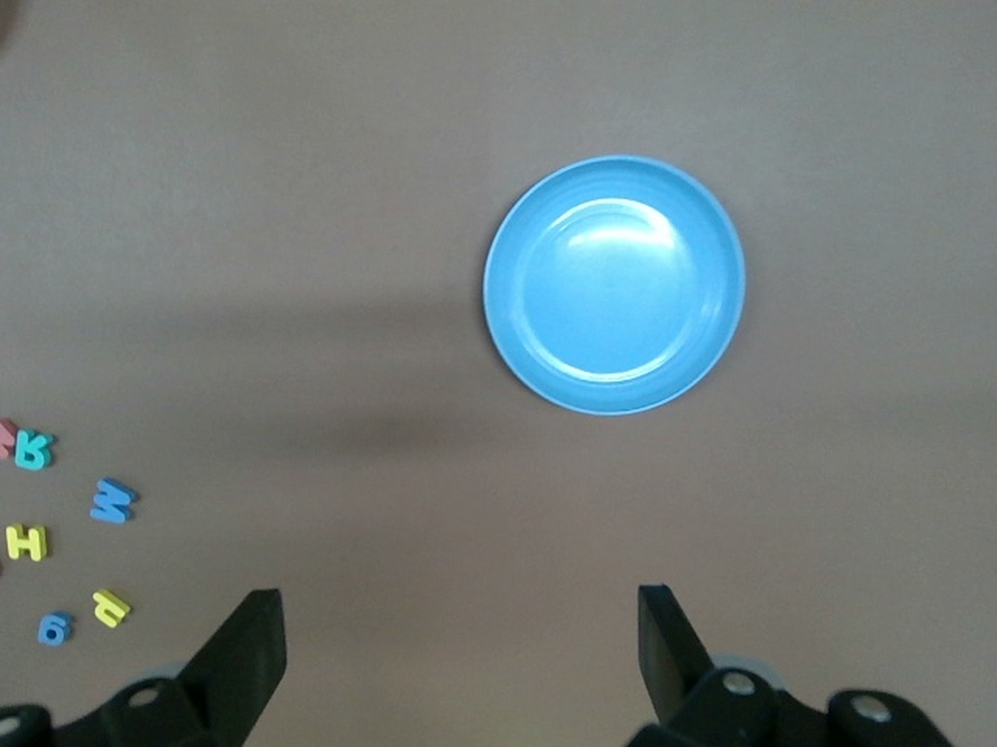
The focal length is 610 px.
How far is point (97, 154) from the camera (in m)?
0.473
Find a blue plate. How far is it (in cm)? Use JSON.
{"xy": [614, 271], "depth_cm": 47.3}
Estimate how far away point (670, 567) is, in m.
0.531
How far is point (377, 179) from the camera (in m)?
0.469
